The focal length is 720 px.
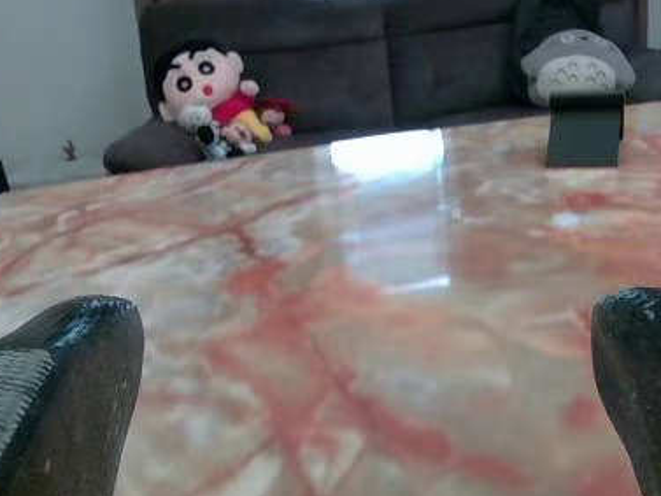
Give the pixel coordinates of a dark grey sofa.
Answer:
(451, 41)

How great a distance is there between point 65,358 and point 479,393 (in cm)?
29.2

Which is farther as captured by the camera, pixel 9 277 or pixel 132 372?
pixel 9 277

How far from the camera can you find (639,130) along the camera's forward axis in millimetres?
780

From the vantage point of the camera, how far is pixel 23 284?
0.573 meters

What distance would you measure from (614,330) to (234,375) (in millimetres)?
313

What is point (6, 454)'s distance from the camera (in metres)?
0.061

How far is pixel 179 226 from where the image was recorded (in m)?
0.661

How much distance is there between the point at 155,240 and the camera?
2.072 ft

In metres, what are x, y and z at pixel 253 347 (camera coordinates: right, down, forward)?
(-0.045, 0.059, 0.418)

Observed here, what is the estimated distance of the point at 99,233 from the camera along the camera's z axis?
2.225ft

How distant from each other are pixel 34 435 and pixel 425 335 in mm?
352

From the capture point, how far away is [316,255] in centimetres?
54.5

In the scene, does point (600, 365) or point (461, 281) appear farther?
point (461, 281)

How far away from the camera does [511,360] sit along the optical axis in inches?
14.46

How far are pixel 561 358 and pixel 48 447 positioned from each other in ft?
1.088

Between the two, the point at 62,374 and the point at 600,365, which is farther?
the point at 600,365

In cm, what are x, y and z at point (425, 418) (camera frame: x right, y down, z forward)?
(4.4, 7.9, 33.0)
